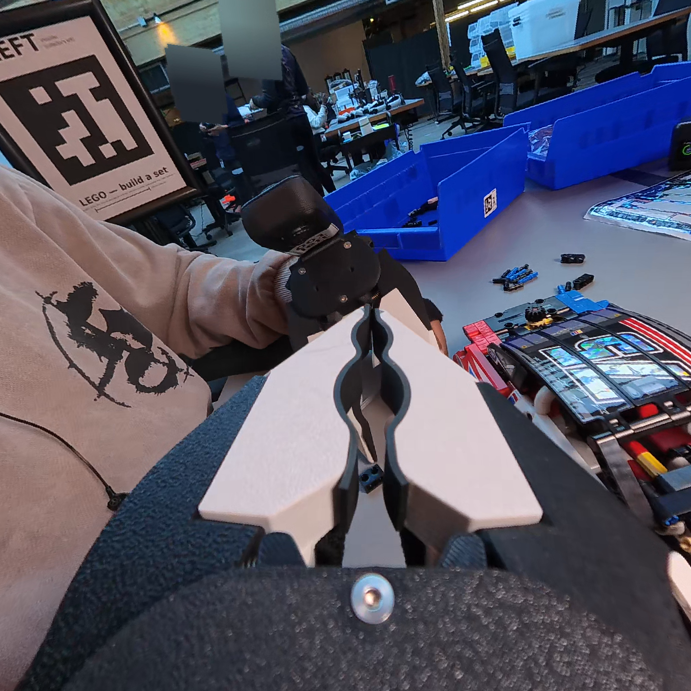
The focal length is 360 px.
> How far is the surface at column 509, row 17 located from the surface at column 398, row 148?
distance from the surface at column 509, row 17 to the surface at column 398, row 148 is roughly 2.891 meters
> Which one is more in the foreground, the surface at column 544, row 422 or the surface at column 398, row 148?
Of the surface at column 544, row 422 and the surface at column 398, row 148, nearest the camera position is the surface at column 544, row 422.
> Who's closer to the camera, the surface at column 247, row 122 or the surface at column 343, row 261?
Of the two, the surface at column 247, row 122 and the surface at column 343, row 261, the one nearest the camera is the surface at column 343, row 261.
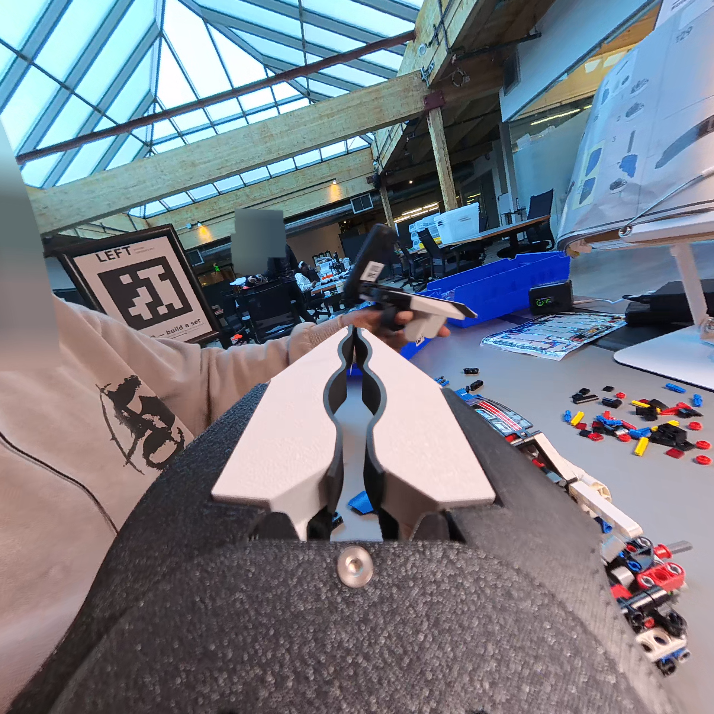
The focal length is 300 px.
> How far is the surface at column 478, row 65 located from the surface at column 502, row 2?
distance from the surface at column 478, row 65 to the surface at column 502, row 2 is roughly 1.093 meters
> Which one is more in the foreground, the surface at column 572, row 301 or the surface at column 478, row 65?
Of the surface at column 572, row 301 and the surface at column 478, row 65, nearest the camera position is the surface at column 572, row 301.
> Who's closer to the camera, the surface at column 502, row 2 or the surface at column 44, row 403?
Of the two, the surface at column 502, row 2 and the surface at column 44, row 403, the one nearest the camera is the surface at column 44, row 403.
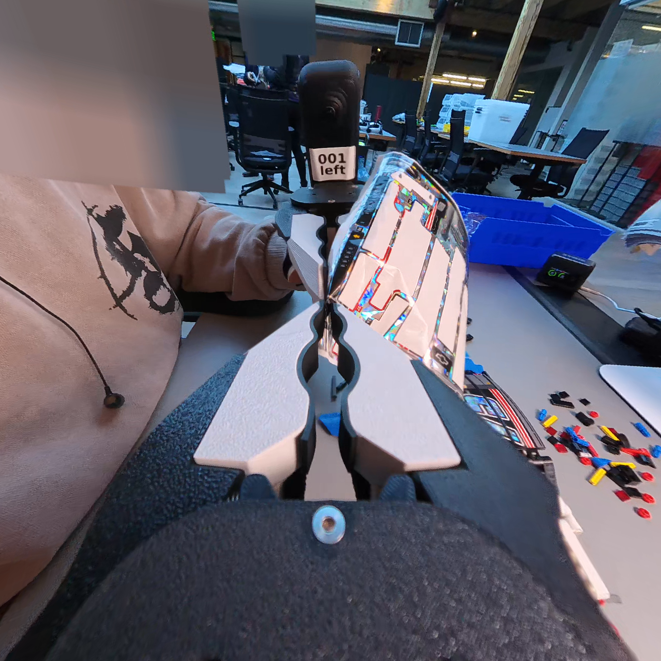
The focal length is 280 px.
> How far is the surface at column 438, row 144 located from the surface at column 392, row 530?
distance from the surface at column 438, row 144 to the surface at column 392, row 530 is roughly 4.987 meters
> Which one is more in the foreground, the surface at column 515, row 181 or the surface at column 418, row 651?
Of the surface at column 515, row 181 and the surface at column 418, row 651, nearest the camera position is the surface at column 418, row 651.
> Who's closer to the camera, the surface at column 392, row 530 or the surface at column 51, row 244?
Of the two, the surface at column 392, row 530 and the surface at column 51, row 244, the one nearest the camera is the surface at column 392, row 530.
